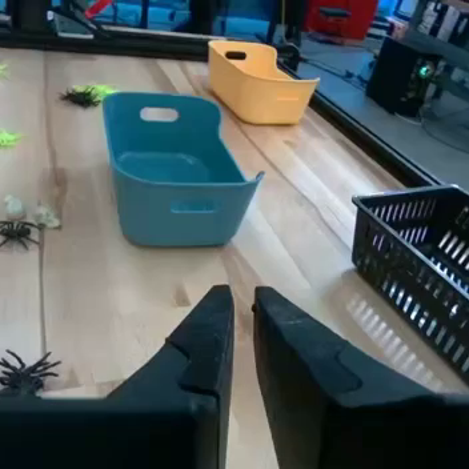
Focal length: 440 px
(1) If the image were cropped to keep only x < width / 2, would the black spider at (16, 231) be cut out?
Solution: No
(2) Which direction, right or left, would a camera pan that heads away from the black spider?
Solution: Right
